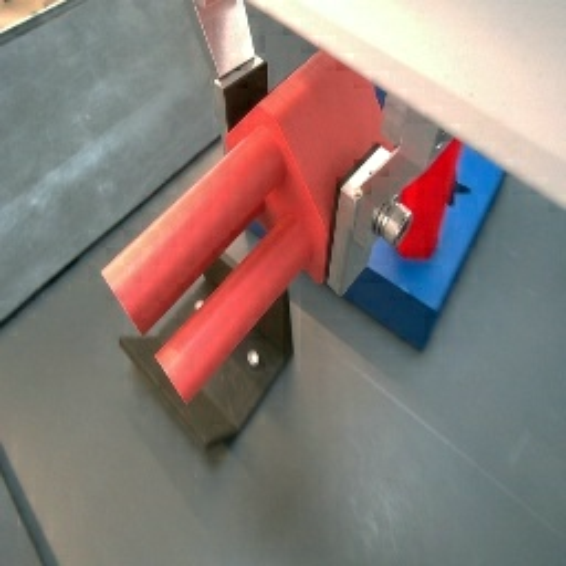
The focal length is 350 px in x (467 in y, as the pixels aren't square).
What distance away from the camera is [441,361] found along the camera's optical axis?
311mm

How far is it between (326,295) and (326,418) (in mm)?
102

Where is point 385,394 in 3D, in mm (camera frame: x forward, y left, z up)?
(301, -96, -73)

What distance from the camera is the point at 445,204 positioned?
275 mm

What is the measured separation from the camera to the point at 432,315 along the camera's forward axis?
285mm

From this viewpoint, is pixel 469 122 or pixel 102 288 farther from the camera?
pixel 102 288

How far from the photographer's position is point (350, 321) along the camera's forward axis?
342 mm

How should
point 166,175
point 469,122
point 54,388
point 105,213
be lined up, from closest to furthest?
1. point 469,122
2. point 54,388
3. point 105,213
4. point 166,175

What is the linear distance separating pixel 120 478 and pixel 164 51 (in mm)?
429

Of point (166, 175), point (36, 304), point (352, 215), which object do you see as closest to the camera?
point (352, 215)

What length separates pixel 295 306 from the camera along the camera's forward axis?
358mm

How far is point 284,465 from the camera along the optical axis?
280mm

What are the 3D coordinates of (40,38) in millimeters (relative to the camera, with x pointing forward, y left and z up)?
(428, 295, 230)

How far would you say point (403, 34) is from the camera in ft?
0.220

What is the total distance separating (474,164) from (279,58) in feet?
1.184

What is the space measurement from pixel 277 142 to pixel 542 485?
28.2 cm

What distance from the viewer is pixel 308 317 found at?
349mm

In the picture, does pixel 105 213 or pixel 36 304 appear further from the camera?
pixel 105 213

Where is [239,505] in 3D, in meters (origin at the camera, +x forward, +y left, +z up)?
(0.269, 0.029, -0.131)

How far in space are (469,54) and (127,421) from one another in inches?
12.98

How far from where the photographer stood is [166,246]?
0.108 metres

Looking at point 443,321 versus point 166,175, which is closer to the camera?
point 443,321

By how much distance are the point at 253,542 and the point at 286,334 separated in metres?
0.125
